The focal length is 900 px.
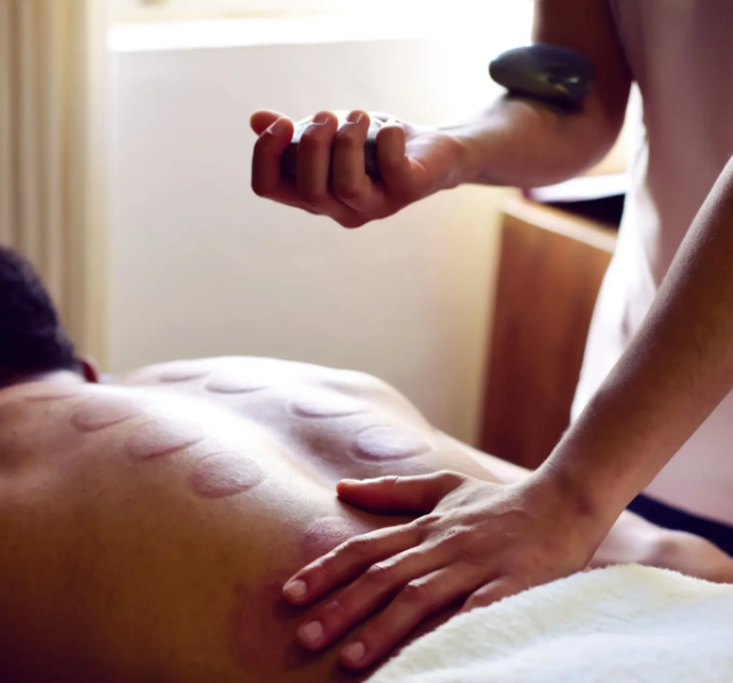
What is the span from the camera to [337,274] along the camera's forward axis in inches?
82.6

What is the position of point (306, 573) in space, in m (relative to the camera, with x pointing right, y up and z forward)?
(-0.05, -0.19, 0.73)

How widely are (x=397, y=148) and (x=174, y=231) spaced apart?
1.10 m

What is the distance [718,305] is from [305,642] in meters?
0.42

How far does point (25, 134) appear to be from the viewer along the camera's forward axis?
1.58 meters

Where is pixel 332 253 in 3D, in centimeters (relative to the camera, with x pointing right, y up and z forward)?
(-8, 20, 207)

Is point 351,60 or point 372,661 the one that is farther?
point 351,60

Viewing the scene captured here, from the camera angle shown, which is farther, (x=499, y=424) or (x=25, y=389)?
(x=499, y=424)

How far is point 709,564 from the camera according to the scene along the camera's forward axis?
99 centimetres

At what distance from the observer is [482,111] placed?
117 centimetres

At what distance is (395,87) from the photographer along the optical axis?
2.03 m

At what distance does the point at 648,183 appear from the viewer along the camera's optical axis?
3.76ft

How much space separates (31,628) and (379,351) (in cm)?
148

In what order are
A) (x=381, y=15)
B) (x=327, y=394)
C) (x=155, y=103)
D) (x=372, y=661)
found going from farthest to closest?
1. (x=381, y=15)
2. (x=155, y=103)
3. (x=327, y=394)
4. (x=372, y=661)

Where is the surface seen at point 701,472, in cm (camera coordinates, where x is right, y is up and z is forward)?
(41, -16, 111)

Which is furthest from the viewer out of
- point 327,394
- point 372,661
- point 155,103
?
point 155,103

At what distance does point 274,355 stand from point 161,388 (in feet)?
3.17

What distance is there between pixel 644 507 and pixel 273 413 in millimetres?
516

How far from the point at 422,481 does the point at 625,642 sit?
243 millimetres

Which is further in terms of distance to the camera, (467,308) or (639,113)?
(467,308)

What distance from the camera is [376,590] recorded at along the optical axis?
0.70 m

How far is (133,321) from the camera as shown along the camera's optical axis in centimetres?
191

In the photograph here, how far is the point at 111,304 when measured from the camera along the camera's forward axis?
1.80 metres
